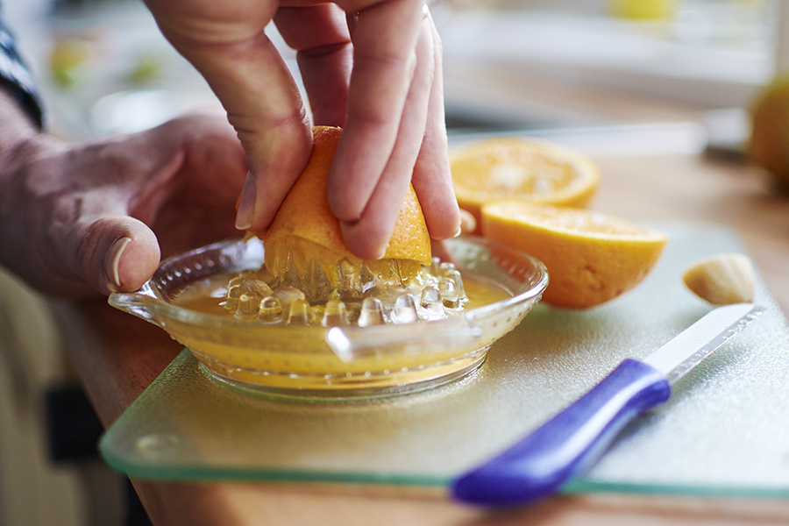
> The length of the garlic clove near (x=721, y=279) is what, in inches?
1.4 inches end to end.
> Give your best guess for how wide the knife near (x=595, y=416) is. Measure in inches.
Probably around 0.7 inches.
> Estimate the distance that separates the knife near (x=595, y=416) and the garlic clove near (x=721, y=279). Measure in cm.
Roughly 16.7 centimeters in a straight line.
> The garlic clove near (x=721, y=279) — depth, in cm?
The camera is 49.7 centimeters from the garlic clove near (x=721, y=279).
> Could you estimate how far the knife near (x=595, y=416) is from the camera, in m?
It's roughly 0.363 meters from the lens.
